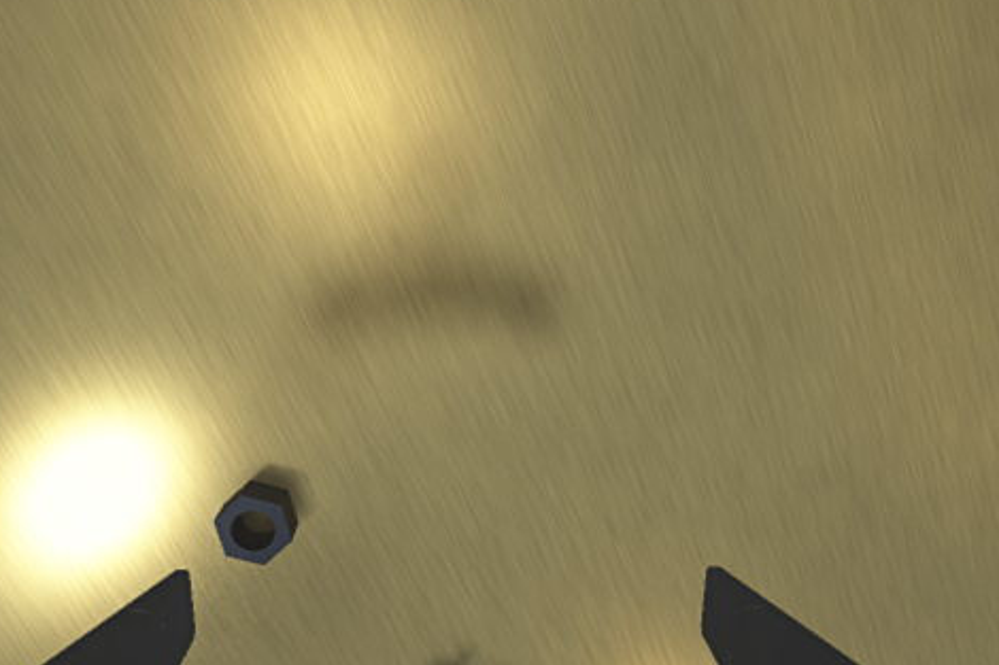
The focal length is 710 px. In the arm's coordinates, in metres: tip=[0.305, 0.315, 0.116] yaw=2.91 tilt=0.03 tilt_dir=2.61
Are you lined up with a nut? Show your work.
Nut: at (249, 538)
Going straight down, the gripper lands at: (441, 403)
Gap right in the picture ≈ -0.073 m
Gap up in the picture ≈ -0.051 m
Picture right, in the arm's axes = (cos(yaw), sin(yaw)) = (cos(2.91), sin(2.91)) = (-0.973, 0.230)
Picture up, in the arm's axes = (-sin(yaw), cos(yaw)) = (-0.230, -0.973)
Move = gap right × picture right + gap up × picture up = -0.073 × (-0.973, 0.230) + (-0.051) × (-0.230, -0.973) = (0.083, 0.033) m
Goal = tip + move = (0.305, 0.315) + (0.083, 0.033) = (0.388, 0.348) m
Distance to move = √(0.083² + 0.033²) = 0.089 m
Lined up (within 0.02 m)? 0.089 ≥ 0.02, so no
